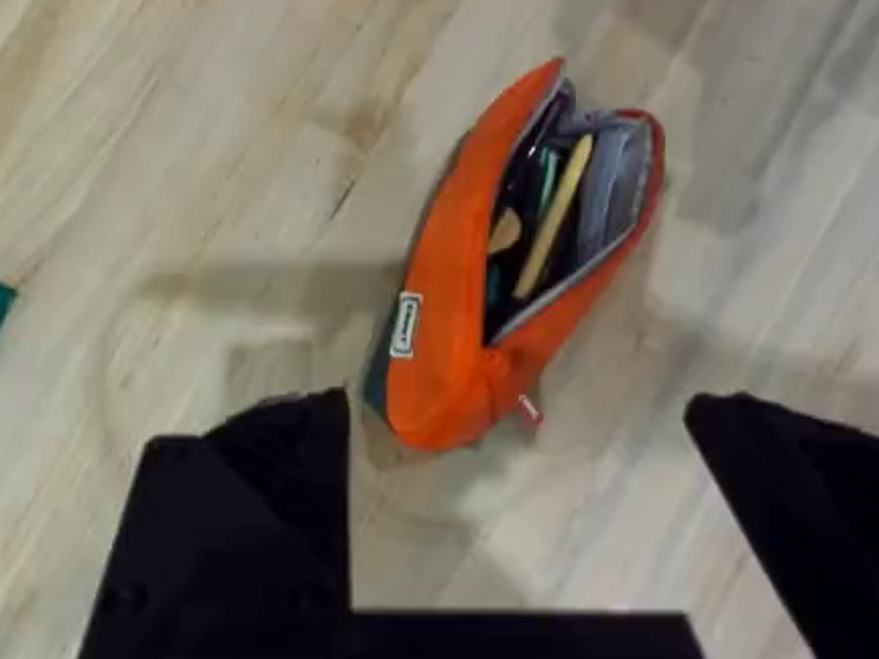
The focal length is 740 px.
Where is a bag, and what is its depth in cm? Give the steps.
Location: (548, 192)
Edges: (407, 442), (594, 113)
Size in the image = √((594 − 407)² + (442 − 113)²) = 378 px
True size ≈ 22.4 cm
Distance from the camera = focal length × true size / size in the image = 740 × 22.4 / 378 = 43.9 cm
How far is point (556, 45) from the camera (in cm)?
47.9
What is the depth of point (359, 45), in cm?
47.1
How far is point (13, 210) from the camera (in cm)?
45.5
